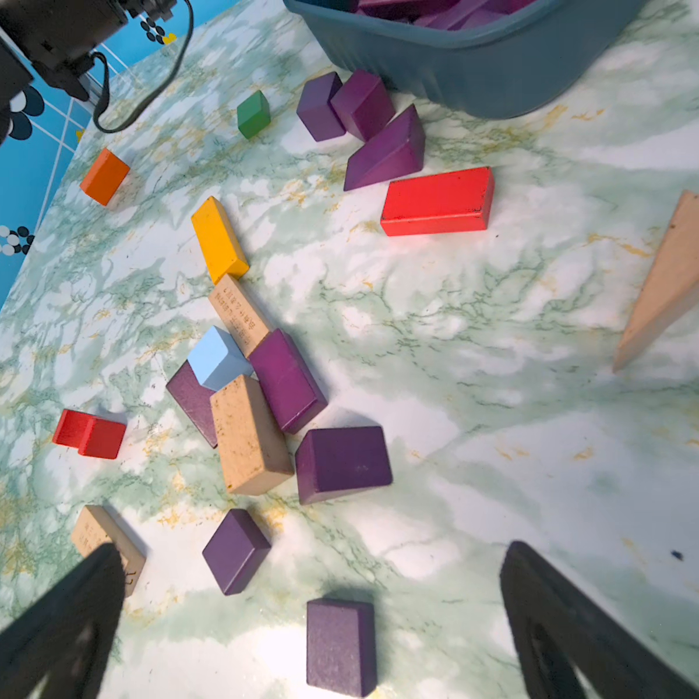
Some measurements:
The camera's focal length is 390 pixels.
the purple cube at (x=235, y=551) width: 0.03 m
